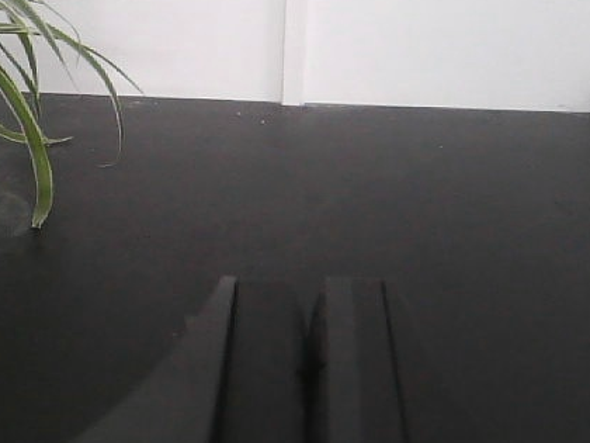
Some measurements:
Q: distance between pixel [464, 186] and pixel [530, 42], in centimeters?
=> Straight-line distance, pixel [464, 186] to pixel [530, 42]: 31.4 centimeters.
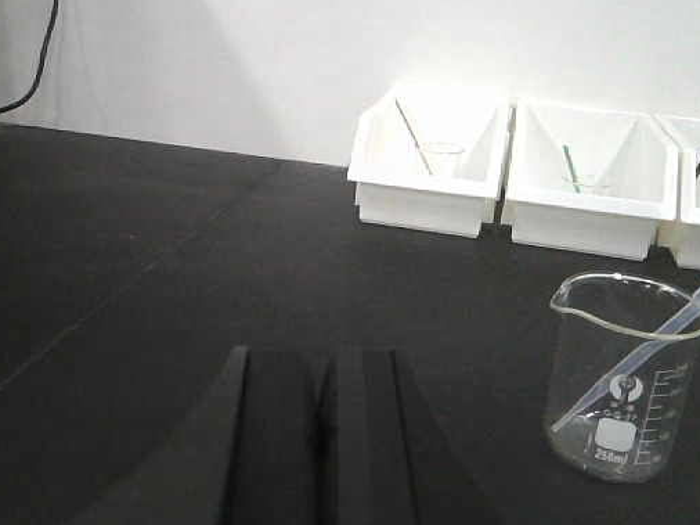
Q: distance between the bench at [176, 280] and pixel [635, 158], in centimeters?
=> Straight-line distance, the bench at [176, 280] to pixel [635, 158]: 53.3 centimeters.
